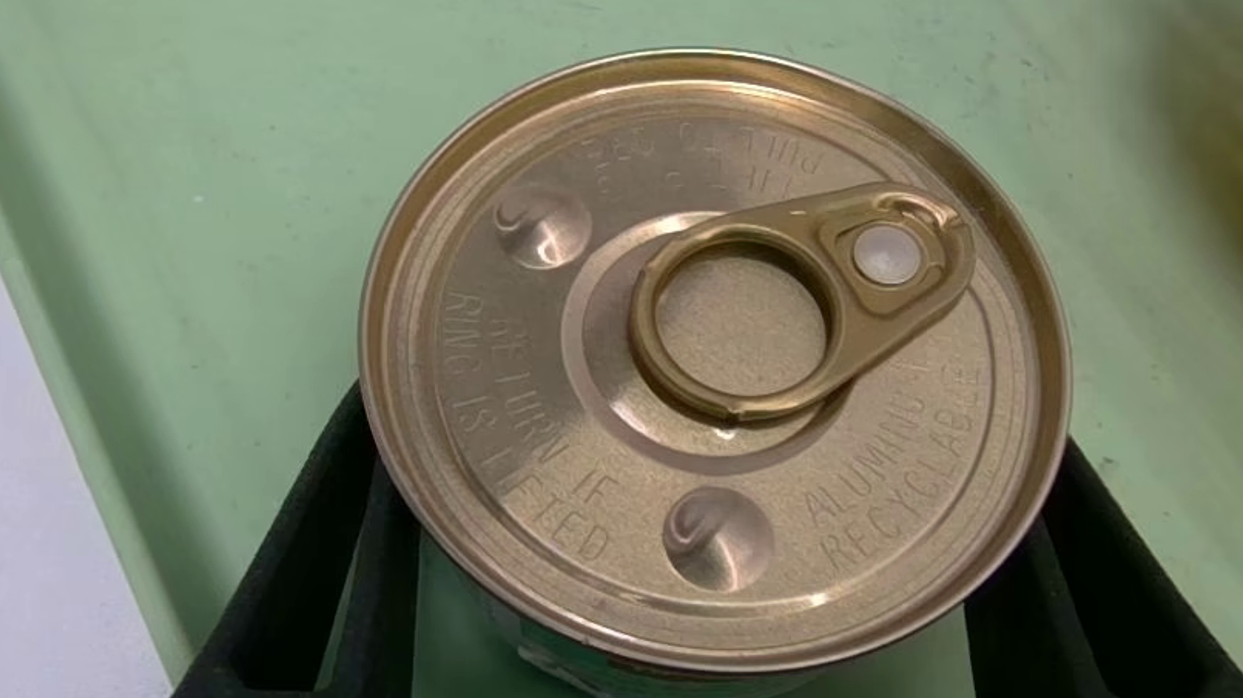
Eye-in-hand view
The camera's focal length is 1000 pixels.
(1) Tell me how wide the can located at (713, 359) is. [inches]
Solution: Maybe 3 inches.
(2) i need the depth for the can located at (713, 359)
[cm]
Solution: About 9 centimeters.
